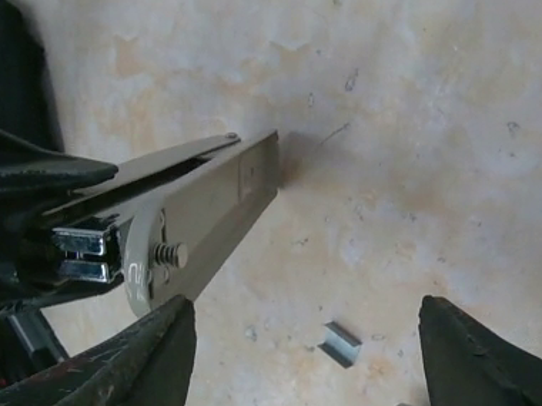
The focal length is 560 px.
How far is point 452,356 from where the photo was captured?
0.359 ft

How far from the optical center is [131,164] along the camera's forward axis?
0.211 meters

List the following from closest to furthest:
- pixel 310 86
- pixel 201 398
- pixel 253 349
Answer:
1. pixel 310 86
2. pixel 253 349
3. pixel 201 398

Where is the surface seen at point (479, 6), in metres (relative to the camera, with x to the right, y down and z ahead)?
(0.079, -0.075, 0.208)

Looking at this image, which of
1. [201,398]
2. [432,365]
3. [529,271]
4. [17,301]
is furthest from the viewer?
[201,398]

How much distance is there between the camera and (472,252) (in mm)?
213

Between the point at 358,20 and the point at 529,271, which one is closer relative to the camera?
the point at 529,271

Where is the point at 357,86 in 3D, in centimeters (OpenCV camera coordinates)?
(3.9, -5.2, 25.0)

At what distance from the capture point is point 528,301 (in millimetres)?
198

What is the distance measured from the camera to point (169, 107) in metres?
0.350

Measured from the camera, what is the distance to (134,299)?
0.470 ft

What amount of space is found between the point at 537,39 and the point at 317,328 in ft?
0.528

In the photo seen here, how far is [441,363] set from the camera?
4.70 inches

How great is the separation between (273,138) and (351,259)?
68 millimetres

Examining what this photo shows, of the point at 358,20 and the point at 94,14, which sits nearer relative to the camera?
the point at 358,20

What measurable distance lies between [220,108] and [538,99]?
0.175 metres

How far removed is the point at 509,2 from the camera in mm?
200

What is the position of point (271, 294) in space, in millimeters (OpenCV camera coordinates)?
(1, 48, 294)

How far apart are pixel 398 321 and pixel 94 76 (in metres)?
0.286

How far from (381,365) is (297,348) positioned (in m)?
0.051

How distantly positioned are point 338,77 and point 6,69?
12.78 inches

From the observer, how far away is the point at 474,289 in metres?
0.213

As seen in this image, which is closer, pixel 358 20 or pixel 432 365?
pixel 432 365
